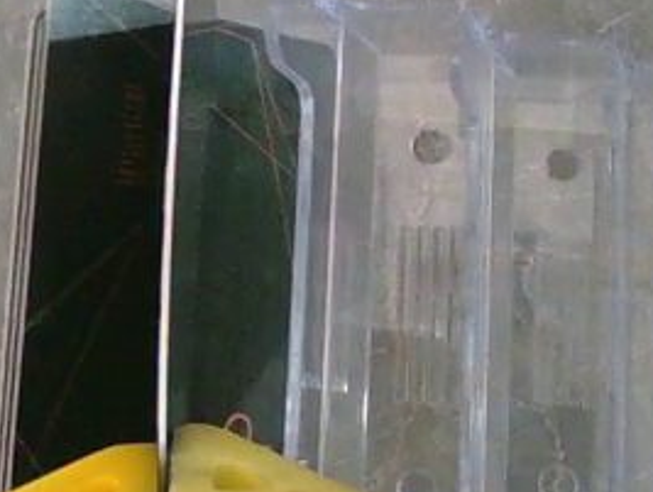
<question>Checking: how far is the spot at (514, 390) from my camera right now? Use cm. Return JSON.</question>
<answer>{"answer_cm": 22}</answer>
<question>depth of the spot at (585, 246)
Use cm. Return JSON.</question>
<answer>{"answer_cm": 22}</answer>
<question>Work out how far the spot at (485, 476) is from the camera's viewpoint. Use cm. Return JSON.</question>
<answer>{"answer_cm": 22}</answer>
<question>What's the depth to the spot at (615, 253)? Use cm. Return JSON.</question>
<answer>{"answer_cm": 22}</answer>
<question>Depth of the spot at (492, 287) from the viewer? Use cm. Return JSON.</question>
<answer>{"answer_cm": 22}</answer>
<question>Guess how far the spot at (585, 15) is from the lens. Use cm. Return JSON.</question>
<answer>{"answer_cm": 22}</answer>
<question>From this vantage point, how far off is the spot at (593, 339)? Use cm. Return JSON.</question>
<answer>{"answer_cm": 22}</answer>
